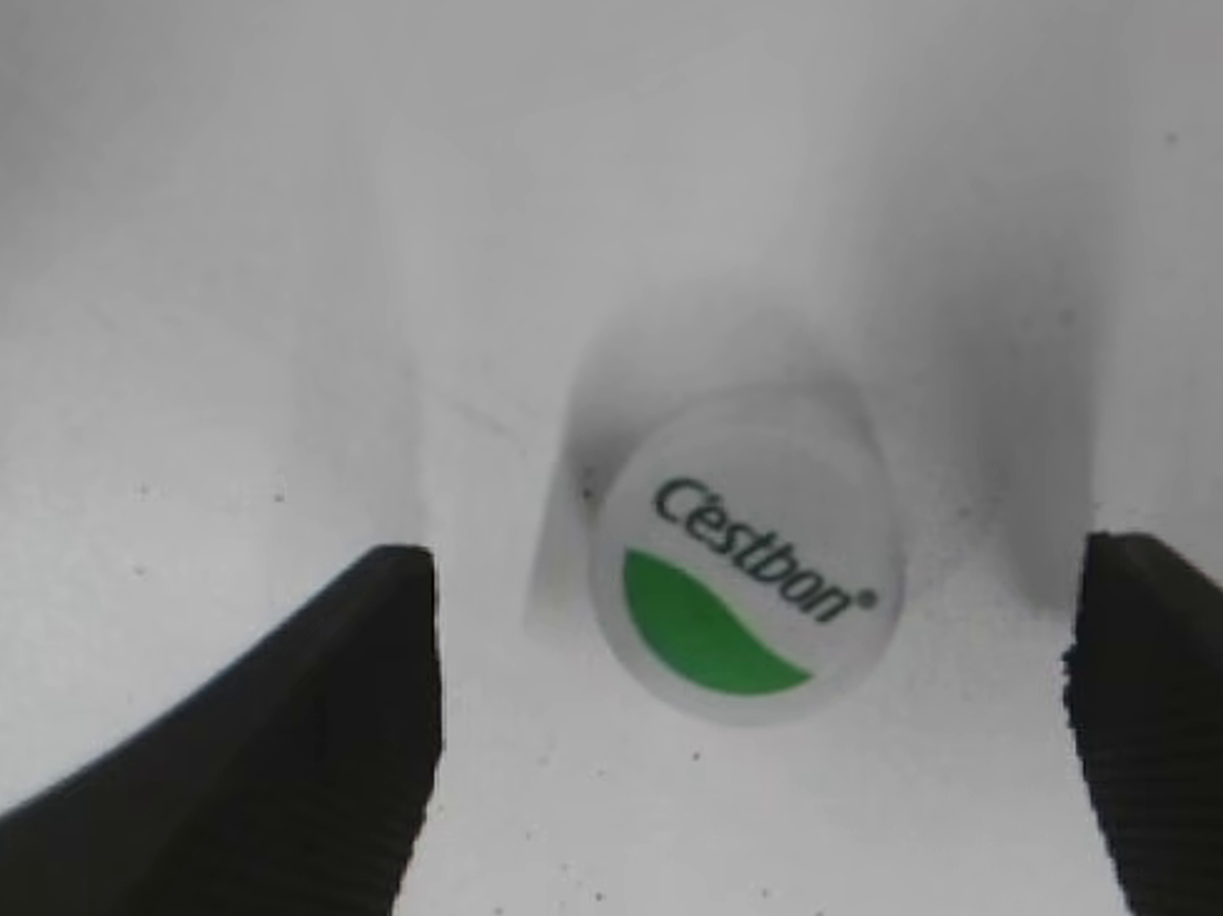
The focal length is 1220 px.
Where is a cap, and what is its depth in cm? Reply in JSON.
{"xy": [747, 552], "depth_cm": 11.1}
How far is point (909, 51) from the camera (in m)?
0.12
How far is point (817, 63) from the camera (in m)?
0.12
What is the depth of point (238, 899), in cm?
7.9
